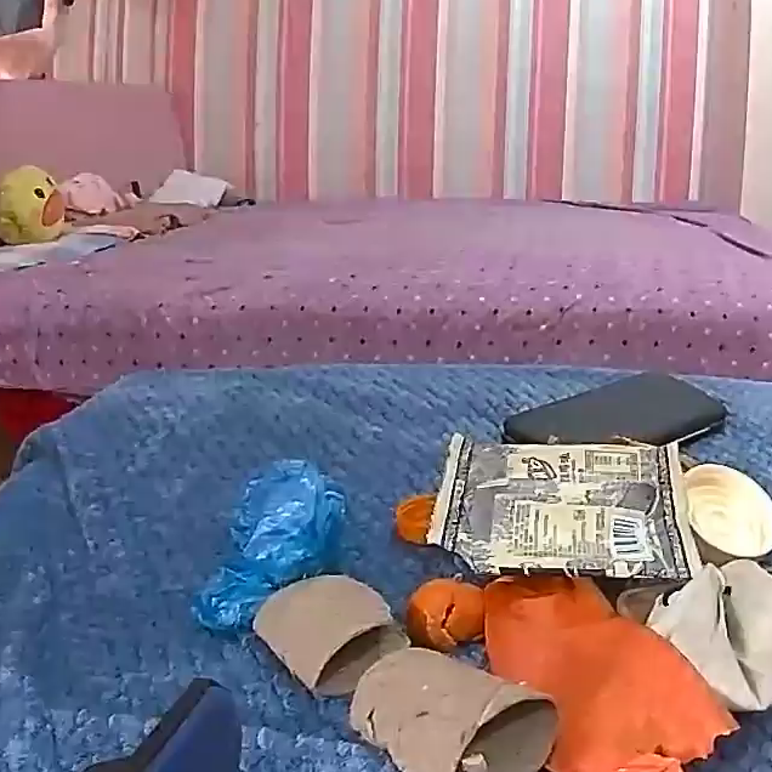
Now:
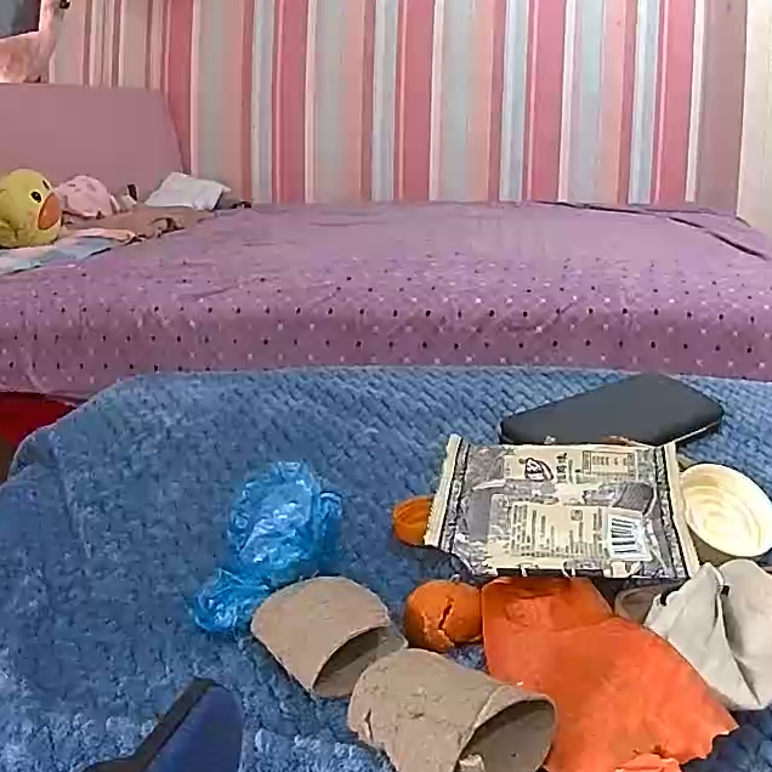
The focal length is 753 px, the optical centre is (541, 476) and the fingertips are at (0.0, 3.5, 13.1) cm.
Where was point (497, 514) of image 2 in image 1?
[500, 512]
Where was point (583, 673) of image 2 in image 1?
[585, 672]
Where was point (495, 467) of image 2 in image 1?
[499, 466]
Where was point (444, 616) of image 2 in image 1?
[447, 614]
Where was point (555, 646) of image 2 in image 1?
[557, 645]
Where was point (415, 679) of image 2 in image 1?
[419, 677]
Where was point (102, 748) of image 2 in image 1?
[105, 745]
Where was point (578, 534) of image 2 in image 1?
[581, 534]
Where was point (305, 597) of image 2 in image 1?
[308, 595]
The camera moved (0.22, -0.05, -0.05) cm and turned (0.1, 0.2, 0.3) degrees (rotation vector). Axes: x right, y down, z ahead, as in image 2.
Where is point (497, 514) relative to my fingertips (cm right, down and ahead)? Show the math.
Same point in image 1: (500, 512)
Lens distortion: small
Corrected for the turn = (500, 512) rotated by (-0.1, -0.2, -0.3) degrees = (498, 514)
Shift in x = 498 − 497 = 1 px, too small to triangulate
Estimated depth ≈ 36.4 cm
Right of the camera = (x − centre x) × depth / focal length = (497 − 541) × 36.4 / 753 = -2.1 cm
Down from the camera = (y − centre y) × depth / focal length = (514 − 476) × 36.4 / 753 = 1.8 cm
From the fingertips = (right, down, depth) − fingertips = (-2.1, 1.8, 36.4) − (0.0, 3.5, 13.1) = (-2.1, -1.7, 23.3) cm
Is that point where the fingertips would close? no
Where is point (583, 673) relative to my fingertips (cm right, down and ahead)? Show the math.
Same point in image 1: (585, 672)
Lens distortion: small
Corrected for the turn = (585, 672) rotated by (-0.1, -0.2, -0.3) degrees = (583, 673)
Shift in x = 583 − 583 = 0 px, too small to triangulate
Estimated depth ≈ 28.0 cm
Right of the camera ≈ 1.6 cm
Down from the camera ≈ 7.5 cm
From the fingertips = (right, down, depth) − fingertips = (1.6, 7.5, 28.0) − (0.0, 3.5, 13.1) = (1.6, 4.0, 14.9) cm
Is that point where the fingertips would close? no
